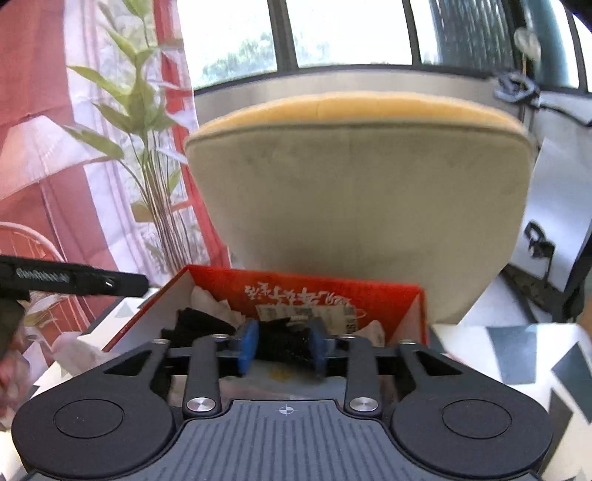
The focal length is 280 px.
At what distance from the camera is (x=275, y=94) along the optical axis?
1303 mm

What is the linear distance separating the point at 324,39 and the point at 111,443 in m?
1.748

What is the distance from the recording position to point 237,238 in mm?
379

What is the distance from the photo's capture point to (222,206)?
0.344m

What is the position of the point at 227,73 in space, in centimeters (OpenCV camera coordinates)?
(-34.9, -114.6, 140.9)

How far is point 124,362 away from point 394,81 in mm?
1550

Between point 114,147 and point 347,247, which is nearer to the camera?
point 347,247

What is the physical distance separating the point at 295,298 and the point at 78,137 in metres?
0.526

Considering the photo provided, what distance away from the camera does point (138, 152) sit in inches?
22.04

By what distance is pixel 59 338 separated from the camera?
40.8 centimetres

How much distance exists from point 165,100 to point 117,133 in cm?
17.8

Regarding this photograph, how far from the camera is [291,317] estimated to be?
0.347 meters

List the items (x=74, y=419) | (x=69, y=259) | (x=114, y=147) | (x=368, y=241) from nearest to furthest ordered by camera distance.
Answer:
(x=74, y=419)
(x=368, y=241)
(x=69, y=259)
(x=114, y=147)

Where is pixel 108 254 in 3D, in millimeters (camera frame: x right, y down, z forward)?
(-392, -9, 528)

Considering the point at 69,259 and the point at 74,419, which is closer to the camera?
the point at 74,419

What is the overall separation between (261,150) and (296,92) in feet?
4.236

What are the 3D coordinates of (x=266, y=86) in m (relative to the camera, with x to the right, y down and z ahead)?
(-0.090, -0.933, 1.287)

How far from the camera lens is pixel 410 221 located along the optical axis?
0.857 feet

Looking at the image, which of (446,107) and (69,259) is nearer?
(446,107)

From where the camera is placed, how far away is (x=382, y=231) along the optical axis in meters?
0.280

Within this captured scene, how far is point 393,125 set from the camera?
0.192 meters

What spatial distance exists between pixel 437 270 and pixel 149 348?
0.329 meters

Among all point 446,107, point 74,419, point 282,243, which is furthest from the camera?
point 282,243
